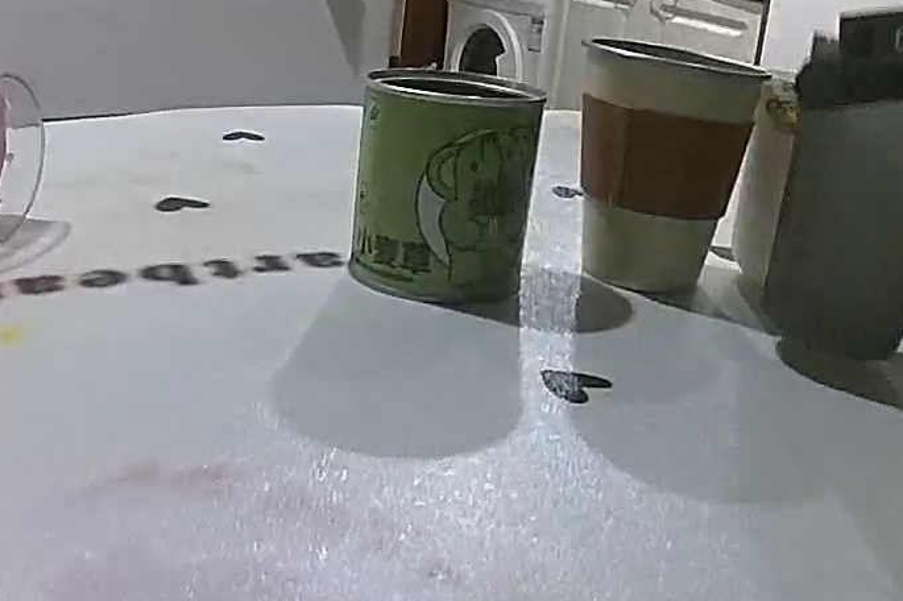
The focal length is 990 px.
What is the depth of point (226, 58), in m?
1.21
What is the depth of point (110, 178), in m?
0.49
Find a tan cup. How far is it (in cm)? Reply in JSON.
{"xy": [665, 119], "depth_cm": 37.8}
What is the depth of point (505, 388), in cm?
31.9
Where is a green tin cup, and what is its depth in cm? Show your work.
Location: (444, 143)
Opposite edges: (359, 174), (530, 199)
Apparent span = √((530 - 359)² + (199 - 174)²) = 173 px
Real span ≈ 6.7 cm
Distance from the camera = focal length · real span / apparent span = 990 · 6.7 / 173 = 38.3 cm
